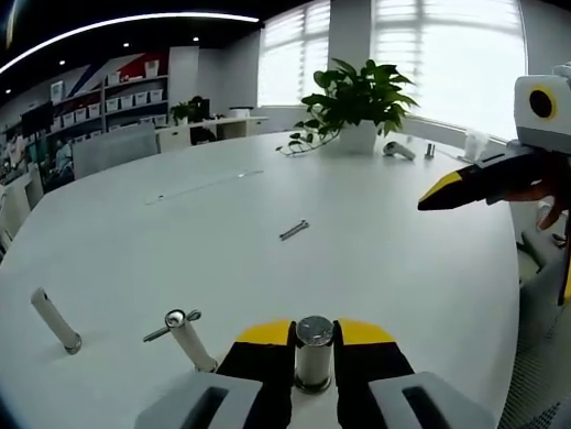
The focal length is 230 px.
- Which sits closer to the camera, the fitted cotter pin @ x=160, y=332 or the white table @ x=383, y=259, in this frame?
[A] the fitted cotter pin
[B] the white table
- A
- Who is nearer to the camera, the spot at x=419, y=352 or the spot at x=502, y=130?
[A] the spot at x=502, y=130
[B] the spot at x=419, y=352
- B
- What's the range from the camera to the spot at x=375, y=121?
[A] 43.4 centimeters
[B] 165.7 centimeters
[C] 67.8 centimeters
[D] 106.0 centimeters
- C
- Guess how far the spot at x=314, y=54 is from the lens.
[A] 278.2 centimeters
[B] 537.4 centimeters
- A
- Check which of the spot at x=158, y=139 and the spot at x=174, y=245 is farther from the camera.
[A] the spot at x=158, y=139
[B] the spot at x=174, y=245
- A
- What's the distance between the white table @ x=383, y=259 and the spot at x=502, y=130?
[A] 228.6 centimeters
[B] 499.1 centimeters
- A
- Checking: how far is the spot at x=184, y=125 from my camera right now?
[A] 260.9 centimeters
[B] 540.6 centimeters
- A
- Estimate, in the real 3D scene, the distance from the spot at x=174, y=245 to the spot at x=158, y=139.
[A] 268.1 centimeters
[B] 75.4 centimeters
[C] 40.0 centimeters
[D] 142.1 centimeters
- A
